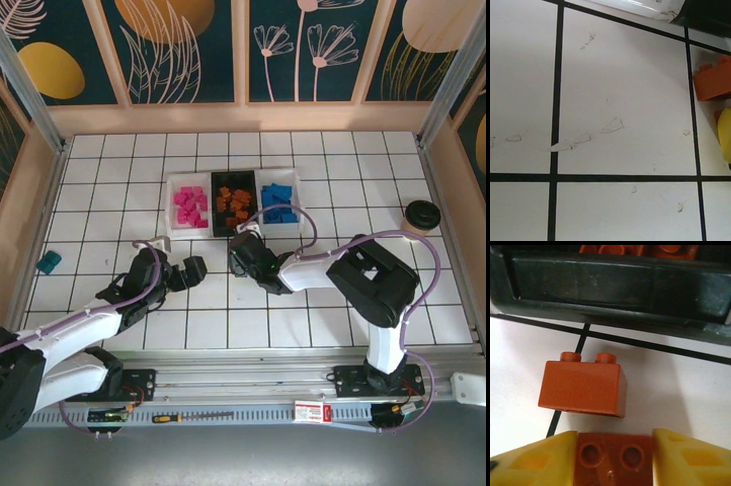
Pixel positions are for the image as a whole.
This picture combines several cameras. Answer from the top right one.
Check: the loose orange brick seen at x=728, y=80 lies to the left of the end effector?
No
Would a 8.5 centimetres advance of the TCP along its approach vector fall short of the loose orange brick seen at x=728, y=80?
Yes
